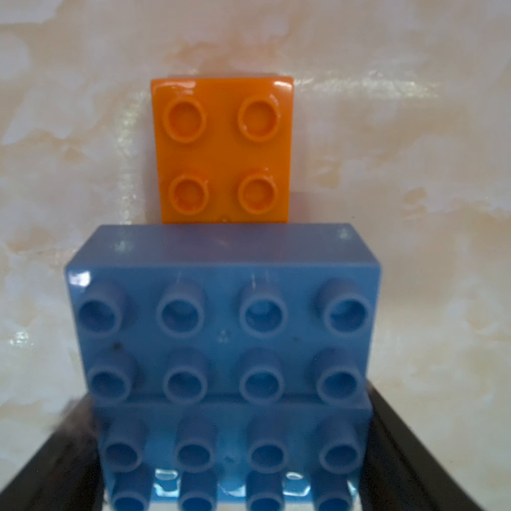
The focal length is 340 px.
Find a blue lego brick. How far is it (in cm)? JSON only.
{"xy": [240, 301], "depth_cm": 7.2}
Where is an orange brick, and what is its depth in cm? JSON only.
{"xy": [223, 122], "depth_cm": 8.2}
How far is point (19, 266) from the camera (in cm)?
11.1
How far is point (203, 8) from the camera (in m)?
0.088
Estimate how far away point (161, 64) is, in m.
0.092
